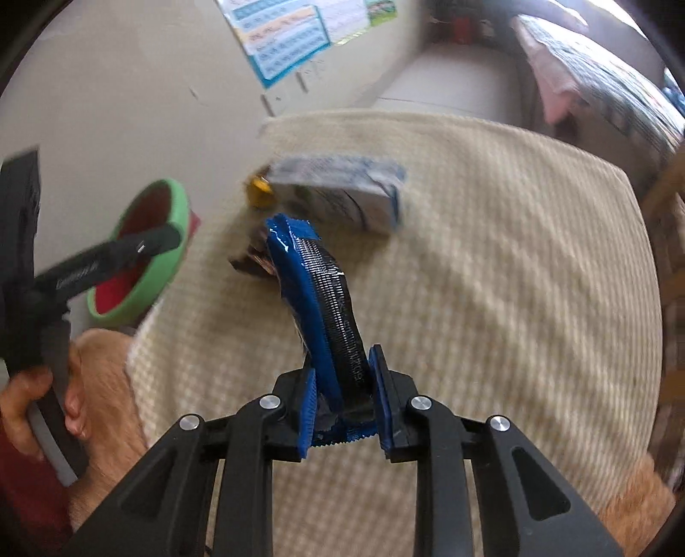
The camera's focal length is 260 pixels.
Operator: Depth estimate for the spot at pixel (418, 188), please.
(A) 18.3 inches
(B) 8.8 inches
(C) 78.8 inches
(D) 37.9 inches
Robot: B
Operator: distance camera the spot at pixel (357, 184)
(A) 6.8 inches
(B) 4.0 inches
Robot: A
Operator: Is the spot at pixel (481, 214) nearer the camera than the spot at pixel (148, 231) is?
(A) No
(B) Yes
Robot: A
